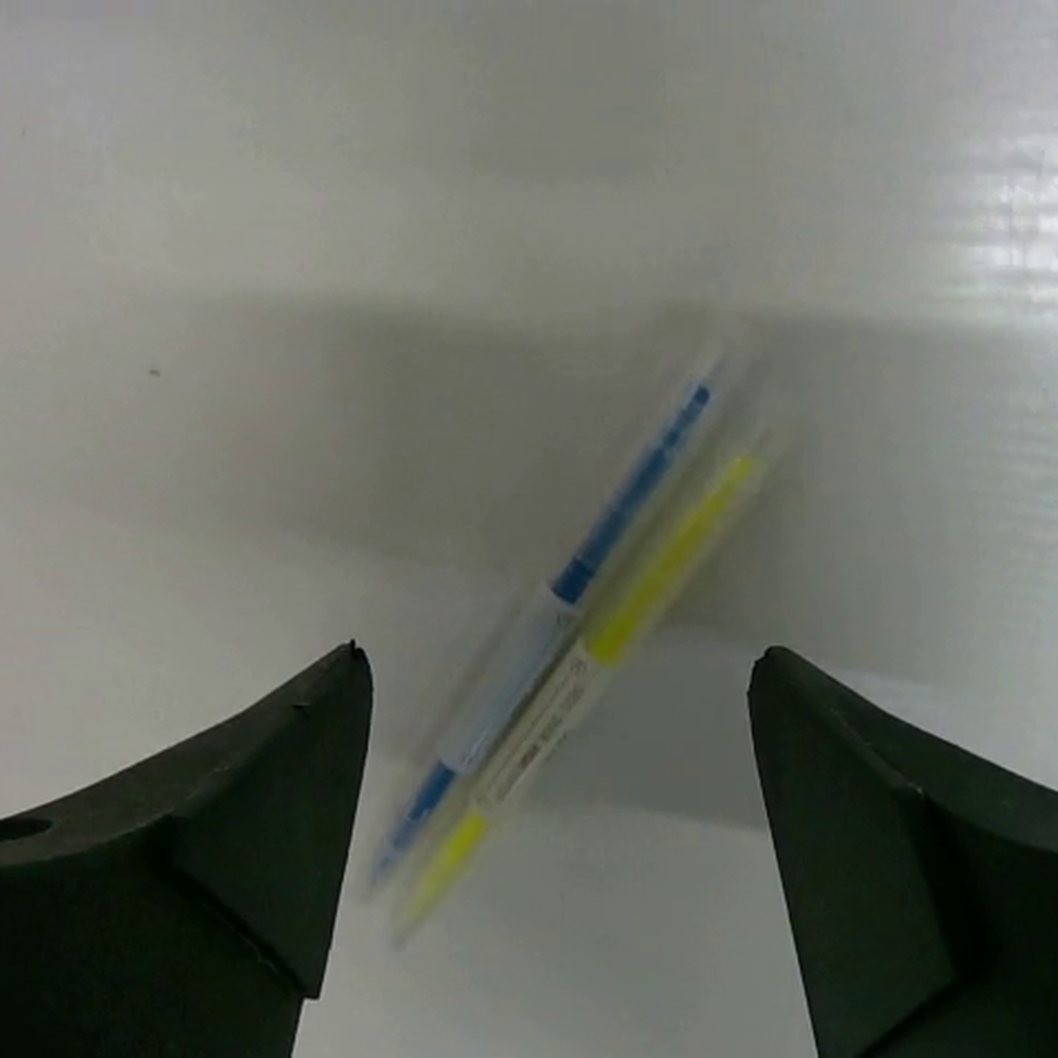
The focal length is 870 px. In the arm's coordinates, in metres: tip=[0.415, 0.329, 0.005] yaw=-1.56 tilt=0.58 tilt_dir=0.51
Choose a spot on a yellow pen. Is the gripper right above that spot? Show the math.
Yellow pen: at (571, 693)
Spot straight below the gripper: (587, 624)
Gap right in the image ≈ -0.003 m
Gap up in the image ≈ -0.015 m
Image right, in the arm's axes = (cos(yaw), sin(yaw)) = (cos(-1.56), sin(-1.56)) = (0.011, -1.000)
Image up, in the arm's axes = (-sin(yaw), cos(yaw)) = (1.000, 0.011)
Move = gap right · image right + gap up · image up = -0.003 · (0.011, -1.000) + (-0.015) · (1.000, 0.011) = (-0.015, 0.003) m
Goal = tip + move = (0.415, 0.329) + (-0.015, 0.003) = (0.400, 0.332) m
Distance to move = √((-0.015)² + 0.003²) = 0.015 m
Lined up (within 0.02 m)? 0.015 < 0.02, so yes
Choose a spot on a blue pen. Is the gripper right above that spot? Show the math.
Blue pen: at (543, 629)
Spot straight below the gripper: (587, 624)
Gap right in the image ≈ -0.009 m
Gap up in the image ≈ -0.002 m
Image right, in the arm's axes = (cos(yaw), sin(yaw)) = (cos(-1.56), sin(-1.56)) = (0.011, -1.000)
Image up, in the arm's axes = (-sin(yaw), cos(yaw)) = (1.000, 0.011)
Move = gap right · image right + gap up · image up = -0.009 · (0.011, -1.000) + (-0.002) · (1.000, 0.011) = (-0.002, 0.009) m
Goal = tip + move = (0.415, 0.329) + (-0.002, 0.009) = (0.413, 0.338) m
Distance to move = √((-0.002)² + 0.009²) = 0.009 m
Lined up (within 0.02 m)? 0.009 < 0.02, so yes
